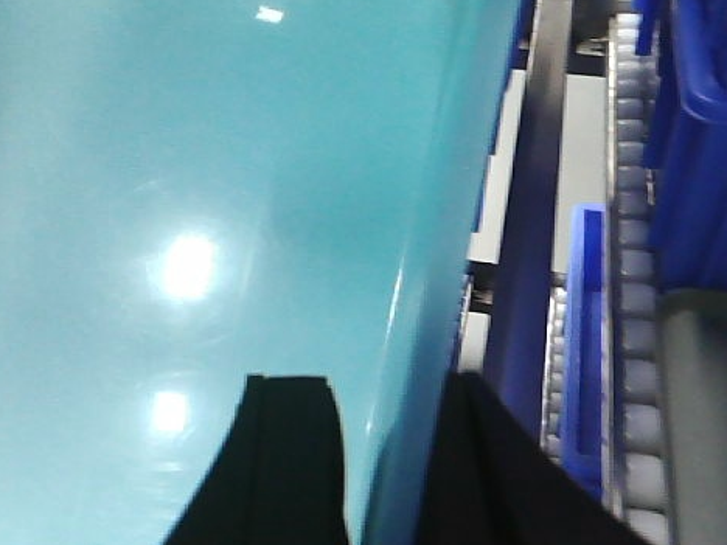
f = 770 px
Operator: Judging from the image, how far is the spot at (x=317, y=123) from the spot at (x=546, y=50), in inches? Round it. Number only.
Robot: 25
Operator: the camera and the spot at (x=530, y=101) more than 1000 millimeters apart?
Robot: No
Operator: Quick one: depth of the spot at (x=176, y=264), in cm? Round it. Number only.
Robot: 20
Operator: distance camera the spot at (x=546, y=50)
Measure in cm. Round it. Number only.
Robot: 78
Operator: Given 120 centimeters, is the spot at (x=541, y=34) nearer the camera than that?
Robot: Yes
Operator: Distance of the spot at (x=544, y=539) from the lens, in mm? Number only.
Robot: 77
